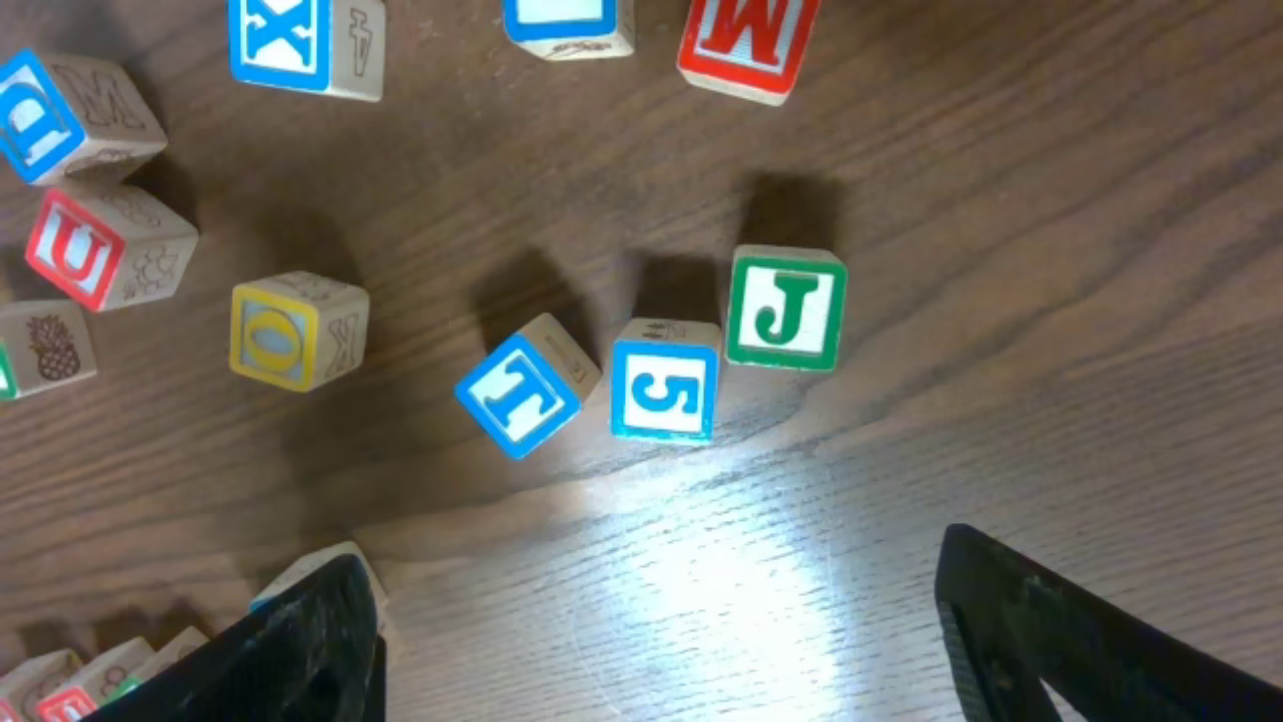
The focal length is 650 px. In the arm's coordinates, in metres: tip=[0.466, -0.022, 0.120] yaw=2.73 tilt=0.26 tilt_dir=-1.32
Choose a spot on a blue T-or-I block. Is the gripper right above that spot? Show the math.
Blue T-or-I block: pixel (43, 131)
Where the gripper would land: (691, 405)
Gap right in the image: about -0.201 m
Gap up in the image: about 0.078 m
Image right, in the arm's axes = (cos(yaw), sin(yaw)) = (cos(2.73), sin(2.73)) = (-0.916, 0.400)
Image up, in the arm's axes = (-sin(yaw), cos(yaw)) = (-0.400, -0.916)
Move = gap right * image right + gap up * image up = -0.201 * (-0.916, 0.400) + 0.078 * (-0.400, -0.916) = (0.153, -0.152) m
Target = tip + move = (0.466, -0.022) + (0.153, -0.152) = (0.619, -0.174) m
Length of the move = sqrt(0.153^2 + (-0.152)^2) = 0.216 m
Lined up (within 0.02 m)? 0.216 >= 0.02, so no
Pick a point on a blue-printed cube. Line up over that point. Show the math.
Blue-printed cube: pixel (524, 392)
Where the gripper would land: (691, 405)
Gap right in the image: about -0.051 m
Gap up in the image: about 0.002 m
Image right, in the arm's axes = (cos(yaw), sin(yaw)) = (cos(2.73), sin(2.73)) = (-0.916, 0.400)
Image up, in the arm's axes = (-sin(yaw), cos(yaw)) = (-0.400, -0.916)
Move = gap right * image right + gap up * image up = -0.051 * (-0.916, 0.400) + 0.002 * (-0.400, -0.916) = (0.046, -0.022) m
Target = tip + move = (0.466, -0.022) + (0.046, -0.022) = (0.512, -0.044) m
Length of the move = sqrt(0.046^2 + (-0.022)^2) = 0.051 m
Already lined up (within 0.02 m)? 0.051 >= 0.02, so no
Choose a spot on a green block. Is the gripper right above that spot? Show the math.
Green block: pixel (786, 279)
Where the gripper would land: (691, 405)
Gap right in the image: about 0.024 m
Gap up in the image: about 0.037 m
Image right, in the arm's axes = (cos(yaw), sin(yaw)) = (cos(2.73), sin(2.73)) = (-0.916, 0.400)
Image up, in the arm's axes = (-sin(yaw), cos(yaw)) = (-0.400, -0.916)
Move = gap right * image right + gap up * image up = 0.024 * (-0.916, 0.400) + 0.037 * (-0.400, -0.916) = (-0.037, -0.024) m
Target = tip + move = (0.466, -0.022) + (-0.037, -0.024) = (0.429, -0.046) m
Length of the move = sqrt((-0.037)^2 + (-0.024)^2) = 0.044 m
Lined up (within 0.02 m)? 0.044 >= 0.02, so no
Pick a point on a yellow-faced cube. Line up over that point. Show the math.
Yellow-faced cube: pixel (301, 313)
Where the gripper would land: (691, 405)
Gap right in the image: about -0.121 m
Gap up in the image: about 0.023 m
Image right, in the arm's axes = (cos(yaw), sin(yaw)) = (cos(2.73), sin(2.73)) = (-0.916, 0.400)
Image up, in the arm's axes = (-sin(yaw), cos(yaw)) = (-0.400, -0.916)
Move = gap right * image right + gap up * image up = -0.121 * (-0.916, 0.400) + 0.023 * (-0.400, -0.916) = (0.102, -0.069) m
Target = tip + move = (0.466, -0.022) + (0.102, -0.069) = (0.568, -0.091) m
Length of the move = sqrt(0.102^2 + (-0.069)^2) = 0.123 m
Already lined up (within 0.02 m)? 0.123 >= 0.02, so no
